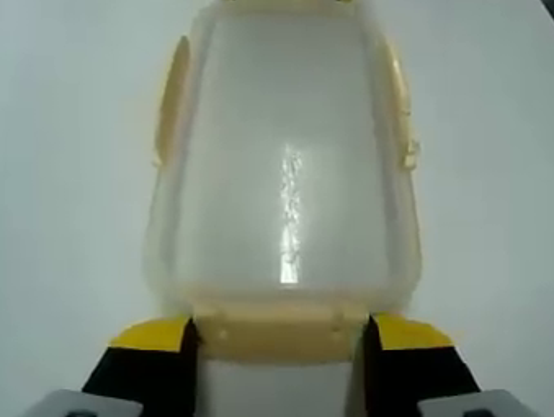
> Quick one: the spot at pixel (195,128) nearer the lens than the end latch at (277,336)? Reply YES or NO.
NO
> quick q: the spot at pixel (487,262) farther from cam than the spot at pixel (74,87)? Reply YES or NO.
NO
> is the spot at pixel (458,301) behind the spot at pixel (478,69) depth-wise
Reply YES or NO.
NO
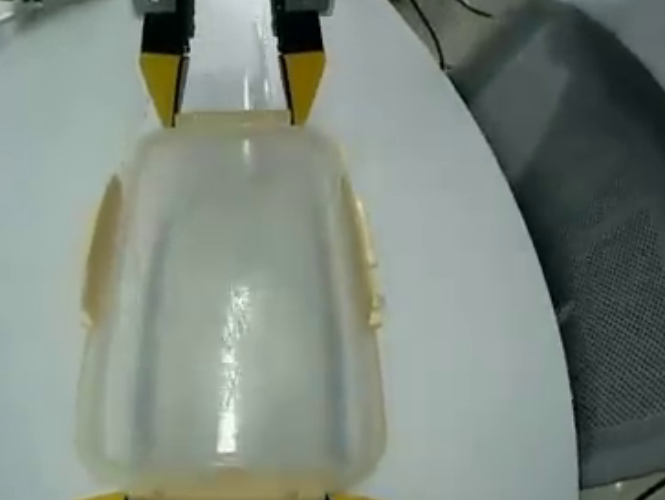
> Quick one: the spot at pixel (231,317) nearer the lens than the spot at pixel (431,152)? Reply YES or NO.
YES
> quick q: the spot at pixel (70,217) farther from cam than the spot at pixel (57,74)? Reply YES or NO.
NO
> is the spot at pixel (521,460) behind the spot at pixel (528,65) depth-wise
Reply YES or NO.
NO
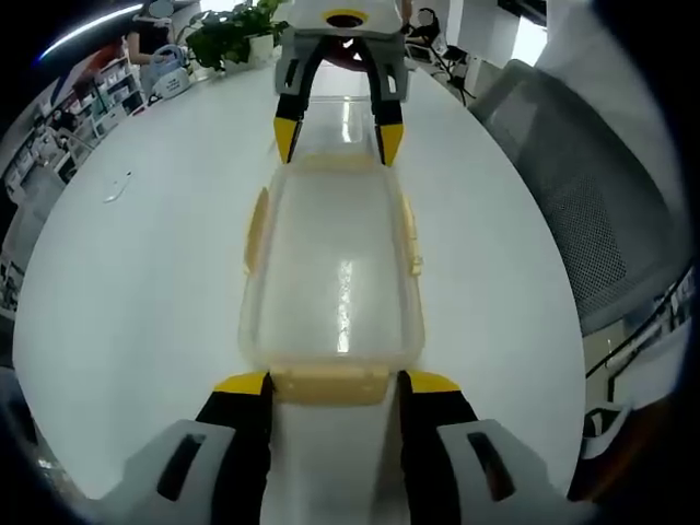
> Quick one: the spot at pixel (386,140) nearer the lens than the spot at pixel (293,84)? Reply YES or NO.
NO
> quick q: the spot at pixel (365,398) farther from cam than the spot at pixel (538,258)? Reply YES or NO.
NO
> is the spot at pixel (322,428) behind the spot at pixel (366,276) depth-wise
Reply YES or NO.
NO
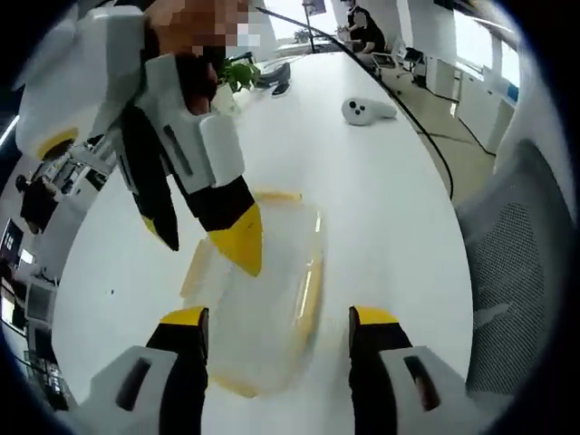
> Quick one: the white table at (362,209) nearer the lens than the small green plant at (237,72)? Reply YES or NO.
YES
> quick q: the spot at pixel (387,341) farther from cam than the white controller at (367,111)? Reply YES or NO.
NO
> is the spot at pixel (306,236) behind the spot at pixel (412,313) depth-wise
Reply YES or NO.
YES
